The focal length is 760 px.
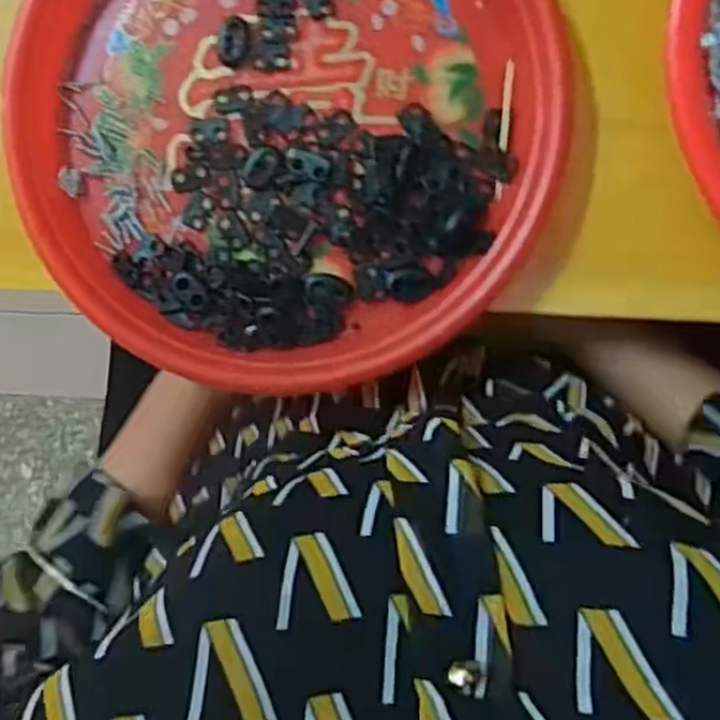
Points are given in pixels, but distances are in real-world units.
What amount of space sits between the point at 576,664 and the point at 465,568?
1.28 inches

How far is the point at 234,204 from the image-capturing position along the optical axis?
1.112 ft

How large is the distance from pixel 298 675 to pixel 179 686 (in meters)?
0.03

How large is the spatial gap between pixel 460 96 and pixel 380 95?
1.36 inches

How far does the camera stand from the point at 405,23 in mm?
329

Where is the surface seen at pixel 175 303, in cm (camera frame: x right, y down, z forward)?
(-8.7, -2.7, 34.0)

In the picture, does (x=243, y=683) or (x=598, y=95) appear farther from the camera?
(x=598, y=95)

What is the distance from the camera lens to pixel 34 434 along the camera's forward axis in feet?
2.90

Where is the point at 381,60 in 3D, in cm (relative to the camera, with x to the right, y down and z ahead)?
(0.8, -13.5, 33.1)

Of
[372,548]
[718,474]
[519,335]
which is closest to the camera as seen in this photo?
[372,548]

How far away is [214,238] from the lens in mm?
341

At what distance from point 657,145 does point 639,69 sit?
0.105 feet

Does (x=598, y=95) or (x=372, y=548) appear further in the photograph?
(x=598, y=95)

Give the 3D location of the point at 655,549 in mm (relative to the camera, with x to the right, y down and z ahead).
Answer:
(72, 46, 217)

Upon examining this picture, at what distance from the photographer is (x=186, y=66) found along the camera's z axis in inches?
12.88

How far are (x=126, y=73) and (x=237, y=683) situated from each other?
0.26 m

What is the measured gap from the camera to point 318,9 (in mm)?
325

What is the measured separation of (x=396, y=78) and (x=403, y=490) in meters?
0.19

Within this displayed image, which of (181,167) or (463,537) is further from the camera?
(181,167)

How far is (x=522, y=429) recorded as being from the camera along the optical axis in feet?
0.96

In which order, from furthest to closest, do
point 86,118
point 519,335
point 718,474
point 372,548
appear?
point 519,335, point 718,474, point 86,118, point 372,548

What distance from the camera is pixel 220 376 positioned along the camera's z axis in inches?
13.23

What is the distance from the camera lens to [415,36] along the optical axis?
0.33 meters
